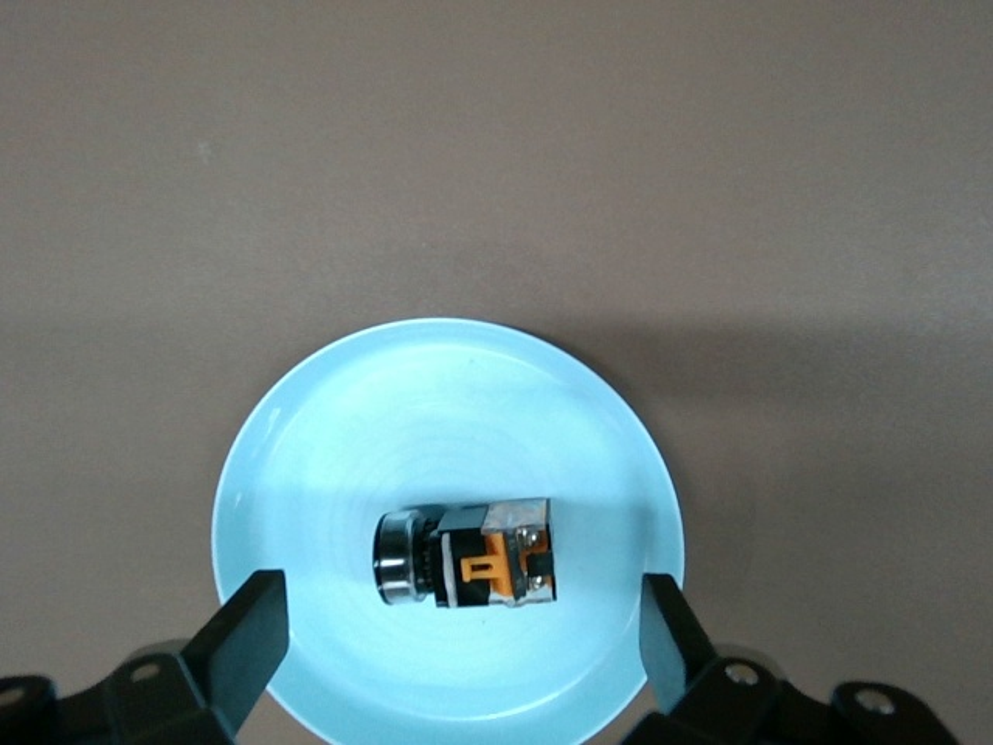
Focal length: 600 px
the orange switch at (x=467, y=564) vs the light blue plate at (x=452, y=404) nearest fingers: The orange switch.
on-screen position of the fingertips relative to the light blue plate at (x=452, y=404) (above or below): Below.
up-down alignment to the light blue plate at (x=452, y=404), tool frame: 45 mm up.
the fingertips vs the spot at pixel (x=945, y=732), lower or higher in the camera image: Higher.
